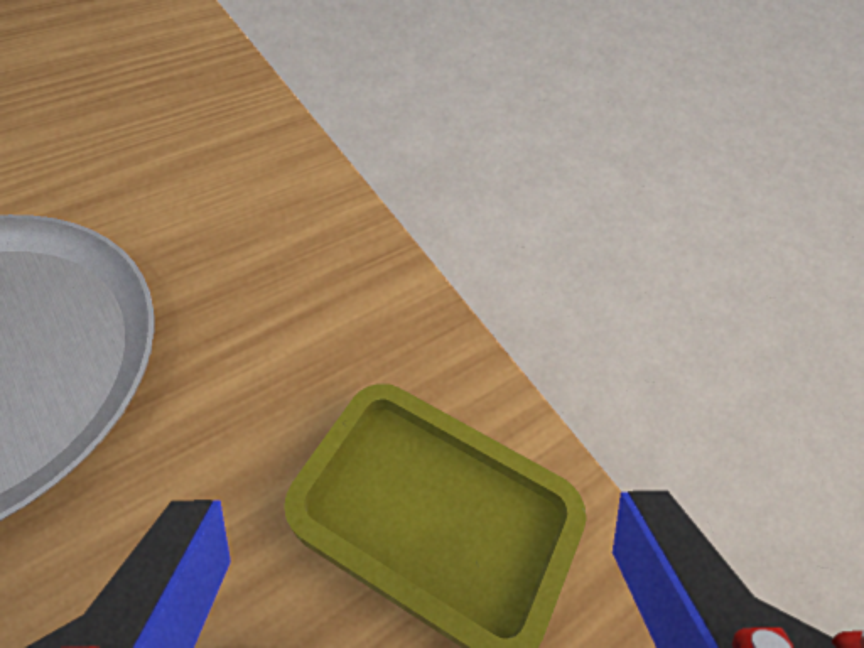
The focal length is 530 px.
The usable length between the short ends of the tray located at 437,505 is 8.4 cm.
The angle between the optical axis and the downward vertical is 33 degrees.
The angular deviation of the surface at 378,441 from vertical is 90 degrees.
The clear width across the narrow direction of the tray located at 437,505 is 5.2 cm.
